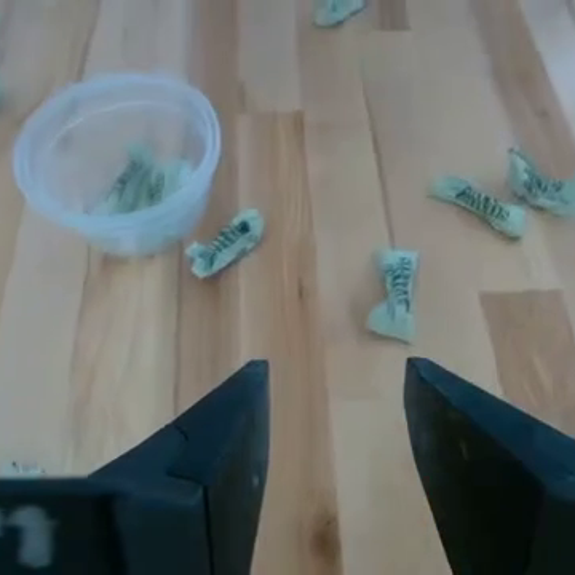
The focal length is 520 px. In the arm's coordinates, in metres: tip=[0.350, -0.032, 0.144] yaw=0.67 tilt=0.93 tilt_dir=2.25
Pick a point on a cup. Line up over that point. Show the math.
Cup: pixel (118, 166)
Spot straight below the gripper: (323, 513)
Gap right in the image: about -0.125 m
Gap up in the image: about 0.203 m
Image right, in the arm's axes = (cos(yaw), sin(yaw)) = (cos(0.67), sin(0.67)) = (0.784, 0.621)
Image up, in the arm's axes = (-sin(yaw), cos(yaw)) = (-0.621, 0.784)
Move = gap right * image right + gap up * image up = -0.125 * (0.784, 0.621) + 0.203 * (-0.621, 0.784) = (-0.224, 0.082) m
New position = tip + move = (0.350, -0.032) + (-0.224, 0.082) = (0.126, 0.050) m
Length of the move = sqrt((-0.224)^2 + 0.082^2) = 0.239 m
Lined up to begin with (within 0.02 m)? 0.239 >= 0.02, so no
